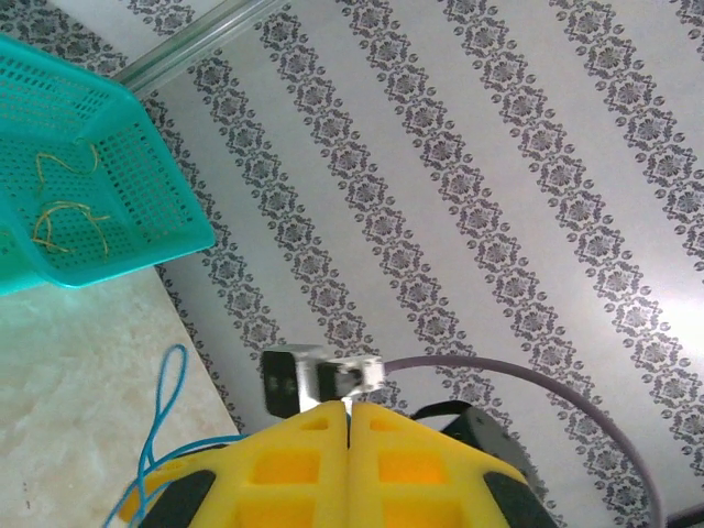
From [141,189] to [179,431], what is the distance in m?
0.36

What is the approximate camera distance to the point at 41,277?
0.33 meters

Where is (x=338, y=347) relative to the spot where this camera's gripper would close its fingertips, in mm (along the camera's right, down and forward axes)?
(-11, 96, 617)

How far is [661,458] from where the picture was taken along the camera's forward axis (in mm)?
643

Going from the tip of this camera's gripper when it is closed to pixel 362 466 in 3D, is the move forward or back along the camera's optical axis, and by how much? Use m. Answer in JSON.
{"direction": "back", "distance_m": 0.028}

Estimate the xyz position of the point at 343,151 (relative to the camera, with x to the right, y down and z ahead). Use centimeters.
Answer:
(-0.2, -18.6, 69.3)

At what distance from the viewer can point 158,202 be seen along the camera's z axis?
0.65 m

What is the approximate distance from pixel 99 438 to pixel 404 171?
53.1 cm

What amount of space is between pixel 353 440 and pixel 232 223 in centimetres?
68.9

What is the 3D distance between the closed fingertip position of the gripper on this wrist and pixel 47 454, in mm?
403

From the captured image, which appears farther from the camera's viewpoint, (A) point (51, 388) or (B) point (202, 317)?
(B) point (202, 317)

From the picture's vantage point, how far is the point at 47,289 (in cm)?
45.7

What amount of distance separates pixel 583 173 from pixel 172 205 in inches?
24.28

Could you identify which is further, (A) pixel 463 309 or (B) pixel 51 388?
(A) pixel 463 309

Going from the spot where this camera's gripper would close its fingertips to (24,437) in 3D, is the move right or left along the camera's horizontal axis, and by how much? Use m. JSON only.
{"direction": "left", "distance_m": 0.272}

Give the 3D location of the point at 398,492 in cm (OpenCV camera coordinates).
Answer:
(0.8, 3.1, 6.0)

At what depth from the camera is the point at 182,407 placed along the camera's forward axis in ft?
1.85

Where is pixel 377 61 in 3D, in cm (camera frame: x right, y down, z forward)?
(5.2, -32.5, 67.7)

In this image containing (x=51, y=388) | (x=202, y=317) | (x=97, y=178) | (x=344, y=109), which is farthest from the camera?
(x=202, y=317)

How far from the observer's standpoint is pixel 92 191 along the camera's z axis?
0.60m

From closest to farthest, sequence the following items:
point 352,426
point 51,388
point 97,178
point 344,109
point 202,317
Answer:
point 352,426
point 51,388
point 97,178
point 344,109
point 202,317

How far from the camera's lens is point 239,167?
2.369ft

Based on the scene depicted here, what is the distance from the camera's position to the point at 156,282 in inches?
25.66

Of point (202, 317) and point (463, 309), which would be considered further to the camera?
point (202, 317)

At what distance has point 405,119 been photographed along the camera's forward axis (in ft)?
2.21

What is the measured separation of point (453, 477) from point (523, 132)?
0.68m

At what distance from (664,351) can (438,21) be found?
1.972ft
